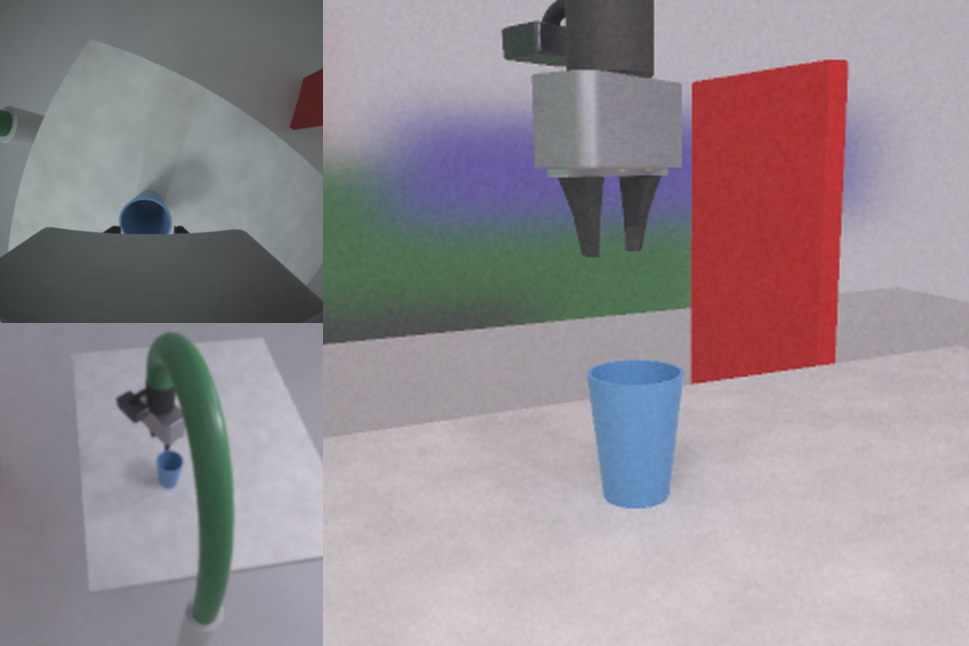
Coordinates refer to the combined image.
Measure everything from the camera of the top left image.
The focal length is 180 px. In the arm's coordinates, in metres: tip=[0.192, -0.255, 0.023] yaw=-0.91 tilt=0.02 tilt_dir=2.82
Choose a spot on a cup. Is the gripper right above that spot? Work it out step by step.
Cup: at (145, 215)
Going straight down, the gripper lands at: (153, 197)
Gap right in the image ~ -0.017 m
Gap up in the image ~ -0.050 m
Image right, in the arm's axes = (cos(yaw), sin(yaw)) = (cos(-0.91), sin(-0.91)) = (0.614, -0.790)
Image up, in the arm's axes = (-sin(yaw), cos(yaw)) = (0.790, 0.614)
Move = gap right * image right + gap up * image up = -0.017 * (0.614, -0.790) + (-0.050) * (0.790, 0.614) = (-0.050, -0.017) m
New position = tip + move = (0.192, -0.255) + (-0.050, -0.017) = (0.142, -0.272) m
Distance to move = sqrt((-0.050)**2 + (-0.017)**2) = 0.053 m
Lined up (within 0.02 m)? 0.053 >= 0.02, so no
